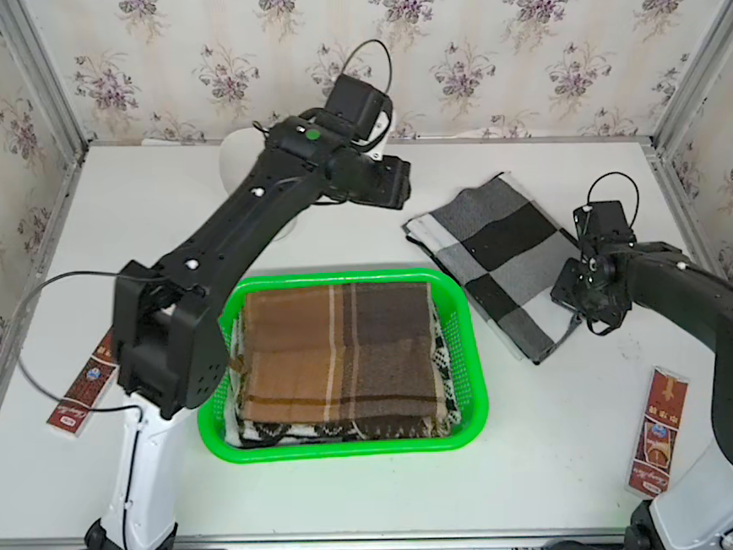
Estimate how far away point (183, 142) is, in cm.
125.4
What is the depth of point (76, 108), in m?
1.21
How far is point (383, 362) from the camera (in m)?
0.84
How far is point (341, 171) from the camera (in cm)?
64.7
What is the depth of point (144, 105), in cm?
119.7
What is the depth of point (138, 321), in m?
0.54
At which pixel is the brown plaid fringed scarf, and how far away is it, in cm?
(366, 358), 84.1 cm
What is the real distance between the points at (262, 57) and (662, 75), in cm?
75.3
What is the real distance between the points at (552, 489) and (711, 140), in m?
0.71
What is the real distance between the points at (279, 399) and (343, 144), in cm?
35.2
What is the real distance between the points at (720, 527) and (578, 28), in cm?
80.0
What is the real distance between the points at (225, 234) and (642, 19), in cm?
88.3
